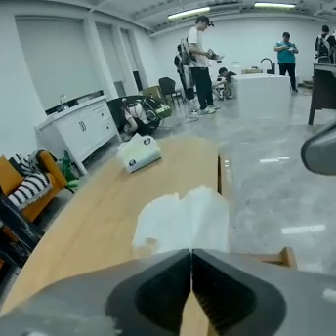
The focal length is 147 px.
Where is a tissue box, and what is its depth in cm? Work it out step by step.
Location: (141, 154)
Endpoints: (121, 159), (157, 142)
Span in the image = sqrt((157 - 121)**2 + (159 - 142)**2) = 40 px
True span ~ 13.5 cm
Depth = focal length * true span / span in the image = 147 * 13.5 / 40 = 49.6 cm
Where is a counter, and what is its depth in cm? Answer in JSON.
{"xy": [270, 88], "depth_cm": 162.2}
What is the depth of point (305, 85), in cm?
363.2
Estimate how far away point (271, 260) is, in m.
0.231
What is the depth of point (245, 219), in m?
0.733
